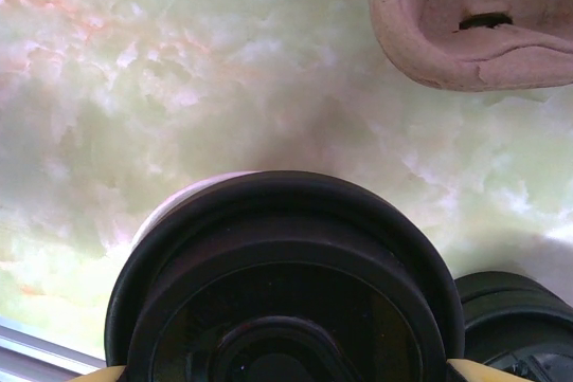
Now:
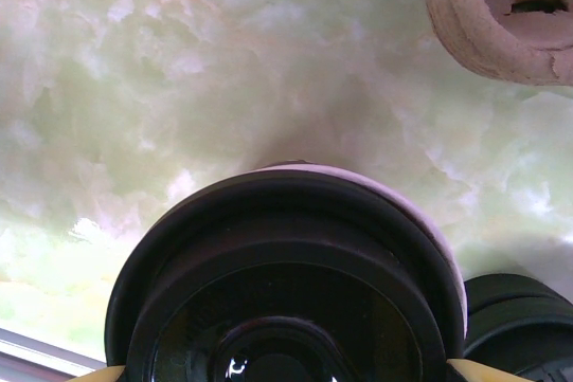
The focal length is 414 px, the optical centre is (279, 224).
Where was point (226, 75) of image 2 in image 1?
[217, 104]
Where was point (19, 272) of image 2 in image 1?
[52, 286]
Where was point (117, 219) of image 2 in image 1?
[131, 235]
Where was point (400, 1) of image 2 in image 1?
[365, 28]
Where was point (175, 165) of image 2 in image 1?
[179, 185]
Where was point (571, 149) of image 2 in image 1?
[543, 148]
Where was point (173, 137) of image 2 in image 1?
[175, 161]
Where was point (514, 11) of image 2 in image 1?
[461, 28]
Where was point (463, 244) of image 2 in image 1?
[448, 245]
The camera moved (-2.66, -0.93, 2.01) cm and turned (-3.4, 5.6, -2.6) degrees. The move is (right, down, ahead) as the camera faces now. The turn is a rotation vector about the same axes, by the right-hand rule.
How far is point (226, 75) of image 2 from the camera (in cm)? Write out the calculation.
Match in image 1: (217, 104)
Lens distortion: small
Corrected for the turn = (217, 104) rotated by (3.4, -5.6, 2.6) degrees = (180, 70)
Shift in x = 180 - 226 = -46 px
Pixels from centre = 180 - 279 = -99 px
Depth = (focal length × move right - pixels from centre × move ahead) / shift = (414 × (-2.66) - (-99) × 2.01) / (-46) = (-1101.24 - (-198.99)) / (-46) = -902.25 / (-46) = 19.6 cm
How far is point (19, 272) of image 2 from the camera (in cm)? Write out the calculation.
Match in image 1: (52, 286)
Lens distortion: small
Corrected for the turn = (52, 286) rotated by (3.4, -5.6, 2.6) degrees = (-4, 252)
Shift in x = -4 - 19 = -23 px
Pixels from centre = -4 - 279 = -283 px
Depth = (focal length × move right - pixels from centre × move ahead) / shift = (414 × (-2.66) - (-283) × 2.01) / (-23) = (-1101.24 - (-568.83)) / (-23) = -532.41 / (-23) = 23.1 cm
